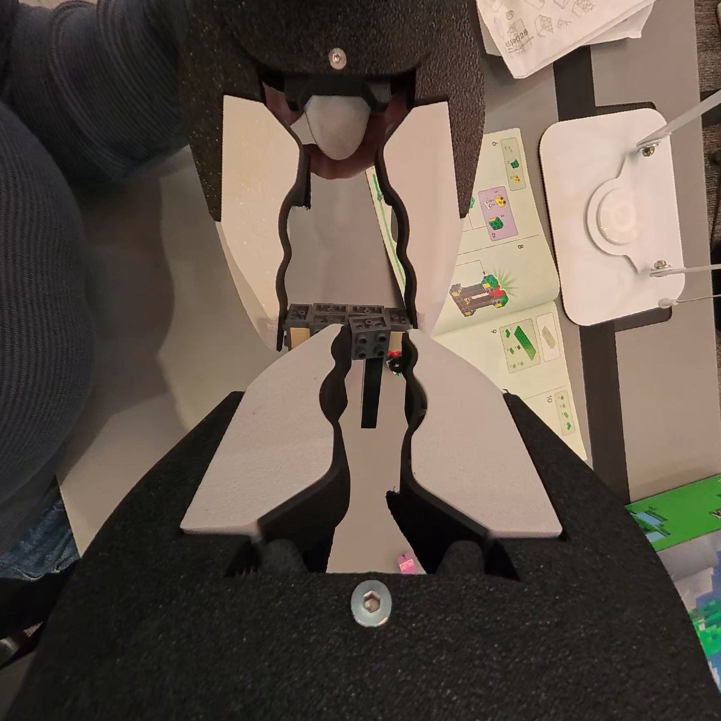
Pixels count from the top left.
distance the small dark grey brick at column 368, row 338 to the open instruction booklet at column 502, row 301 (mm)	281
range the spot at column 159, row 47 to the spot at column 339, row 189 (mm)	186
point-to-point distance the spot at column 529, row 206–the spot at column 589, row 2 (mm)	180
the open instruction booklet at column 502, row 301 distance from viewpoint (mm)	373
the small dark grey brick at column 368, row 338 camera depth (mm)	141
